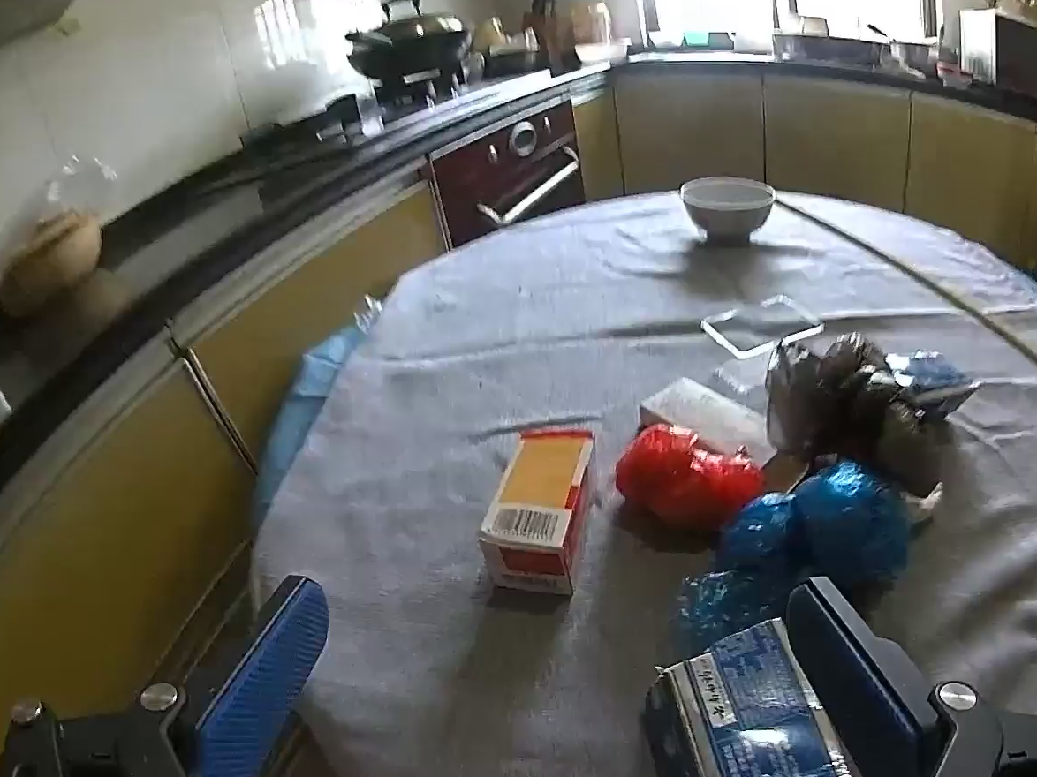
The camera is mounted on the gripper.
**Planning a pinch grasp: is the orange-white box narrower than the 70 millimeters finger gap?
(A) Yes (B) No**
(A) Yes

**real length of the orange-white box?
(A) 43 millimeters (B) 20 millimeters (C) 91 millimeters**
(C) 91 millimeters

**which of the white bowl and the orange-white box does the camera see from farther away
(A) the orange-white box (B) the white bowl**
(B) the white bowl

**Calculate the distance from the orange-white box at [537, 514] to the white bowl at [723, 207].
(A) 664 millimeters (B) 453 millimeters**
(B) 453 millimeters

